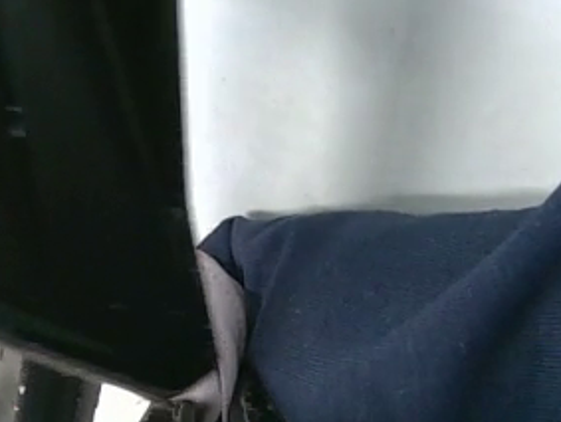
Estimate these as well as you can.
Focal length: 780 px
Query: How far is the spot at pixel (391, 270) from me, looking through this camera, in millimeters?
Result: 119 millimeters or so.
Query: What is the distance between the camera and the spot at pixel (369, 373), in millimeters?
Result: The spot at pixel (369, 373) sits about 111 millimeters away.
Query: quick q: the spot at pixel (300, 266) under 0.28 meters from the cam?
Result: yes
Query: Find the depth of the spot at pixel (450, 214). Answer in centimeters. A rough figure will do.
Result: Estimated at 12 centimeters.
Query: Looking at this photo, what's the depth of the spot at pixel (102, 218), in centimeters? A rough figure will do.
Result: About 10 centimeters.
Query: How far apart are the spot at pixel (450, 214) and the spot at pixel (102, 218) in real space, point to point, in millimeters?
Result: It comes to 53 millimeters.
